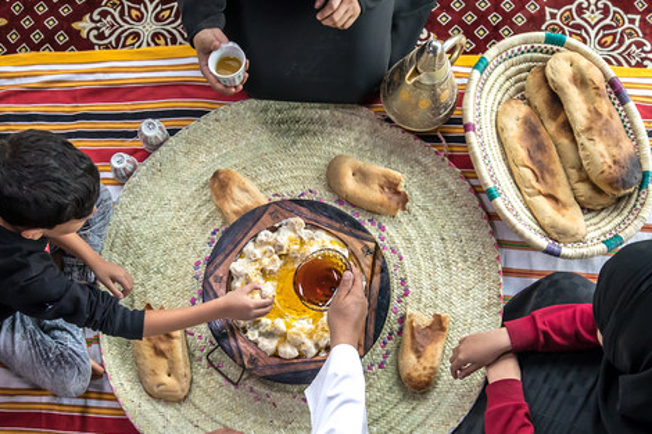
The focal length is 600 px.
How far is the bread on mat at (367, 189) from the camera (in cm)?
171.6
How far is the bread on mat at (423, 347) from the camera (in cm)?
163.3
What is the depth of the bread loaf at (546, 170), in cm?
166.4
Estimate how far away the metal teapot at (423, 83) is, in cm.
166.2
